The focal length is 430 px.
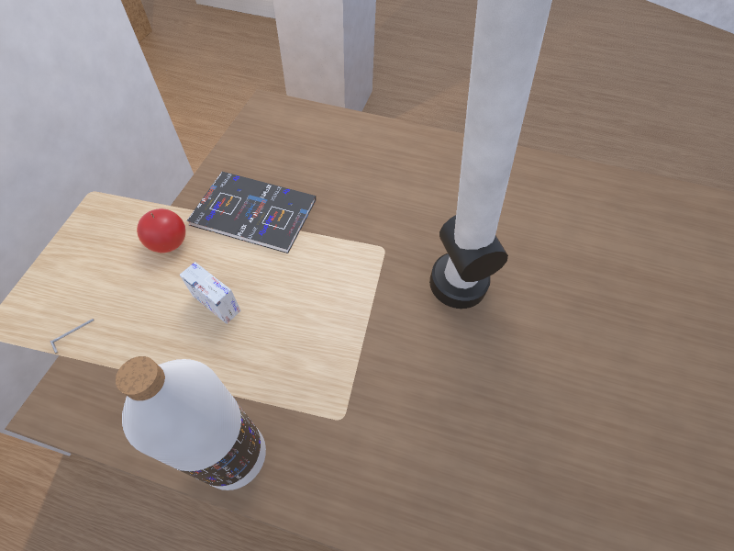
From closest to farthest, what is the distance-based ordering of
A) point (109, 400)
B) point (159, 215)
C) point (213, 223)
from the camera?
point (109, 400) < point (159, 215) < point (213, 223)

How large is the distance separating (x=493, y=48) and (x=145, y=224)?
0.598 m

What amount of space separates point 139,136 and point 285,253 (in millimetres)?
652

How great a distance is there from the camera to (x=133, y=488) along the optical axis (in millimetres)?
1138

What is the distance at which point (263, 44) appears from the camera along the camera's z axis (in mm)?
2307

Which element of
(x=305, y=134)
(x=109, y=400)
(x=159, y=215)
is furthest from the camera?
(x=305, y=134)

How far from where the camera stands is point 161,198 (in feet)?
4.170

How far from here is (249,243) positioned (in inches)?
30.60

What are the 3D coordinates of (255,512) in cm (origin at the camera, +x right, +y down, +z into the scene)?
(-14.2, 30.3, 54.8)

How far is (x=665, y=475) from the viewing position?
58.5cm

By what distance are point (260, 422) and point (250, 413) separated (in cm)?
2.1

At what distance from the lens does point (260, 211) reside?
31.59 inches

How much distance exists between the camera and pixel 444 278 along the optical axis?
0.707 metres

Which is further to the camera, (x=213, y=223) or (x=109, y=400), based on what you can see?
(x=213, y=223)

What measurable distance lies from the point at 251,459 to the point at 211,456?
118 millimetres

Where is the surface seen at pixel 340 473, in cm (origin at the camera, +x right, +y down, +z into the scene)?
(-3.5, 26.5, 57.5)

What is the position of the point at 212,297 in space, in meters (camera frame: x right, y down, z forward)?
(-0.230, 0.033, 0.637)

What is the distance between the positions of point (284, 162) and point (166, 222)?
0.285 metres

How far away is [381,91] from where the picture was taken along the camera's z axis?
2.110m

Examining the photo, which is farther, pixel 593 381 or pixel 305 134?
pixel 305 134

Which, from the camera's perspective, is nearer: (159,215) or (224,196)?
(159,215)

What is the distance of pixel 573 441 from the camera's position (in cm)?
60.6

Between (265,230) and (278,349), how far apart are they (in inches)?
9.02
